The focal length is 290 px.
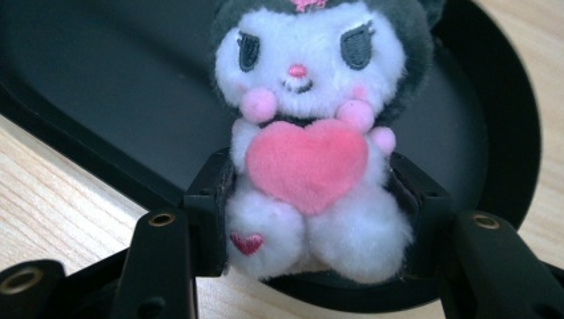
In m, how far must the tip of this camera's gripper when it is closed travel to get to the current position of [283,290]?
0.05

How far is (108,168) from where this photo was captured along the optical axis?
0.458ft

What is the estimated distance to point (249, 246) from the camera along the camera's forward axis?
6.5 cm

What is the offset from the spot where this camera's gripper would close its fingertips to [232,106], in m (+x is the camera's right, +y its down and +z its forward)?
(-0.023, -0.021, -0.030)

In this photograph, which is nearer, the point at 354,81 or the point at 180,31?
the point at 354,81

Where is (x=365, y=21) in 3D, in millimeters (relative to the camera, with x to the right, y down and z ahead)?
(19, -31, 66)

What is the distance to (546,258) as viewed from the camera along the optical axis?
5.66 inches

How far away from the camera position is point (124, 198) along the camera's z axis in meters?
0.14

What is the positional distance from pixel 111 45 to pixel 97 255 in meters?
0.11

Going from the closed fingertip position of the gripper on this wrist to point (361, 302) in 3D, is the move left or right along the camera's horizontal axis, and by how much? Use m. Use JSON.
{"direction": "right", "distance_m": 0.024}

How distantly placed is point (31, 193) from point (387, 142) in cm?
16.6

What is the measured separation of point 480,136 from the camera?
14.9cm

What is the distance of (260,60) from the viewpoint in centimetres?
7.3

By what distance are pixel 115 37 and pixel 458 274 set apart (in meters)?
0.18

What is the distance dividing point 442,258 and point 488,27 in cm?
12.0

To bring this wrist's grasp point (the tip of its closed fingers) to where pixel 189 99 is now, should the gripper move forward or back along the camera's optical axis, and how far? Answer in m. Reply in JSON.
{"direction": "forward", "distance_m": 0.038}

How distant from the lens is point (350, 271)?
0.201 ft

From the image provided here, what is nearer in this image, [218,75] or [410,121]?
[218,75]

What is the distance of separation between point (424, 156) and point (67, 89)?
0.19 m

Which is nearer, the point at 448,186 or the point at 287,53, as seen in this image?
the point at 287,53

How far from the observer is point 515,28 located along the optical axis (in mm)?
166

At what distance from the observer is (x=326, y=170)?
2.47 inches

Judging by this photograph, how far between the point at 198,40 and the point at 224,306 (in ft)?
0.45

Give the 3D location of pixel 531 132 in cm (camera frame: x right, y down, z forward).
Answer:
(10.7, -1.2, 12.3)

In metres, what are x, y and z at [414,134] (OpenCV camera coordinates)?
(0.069, -0.013, 0.150)
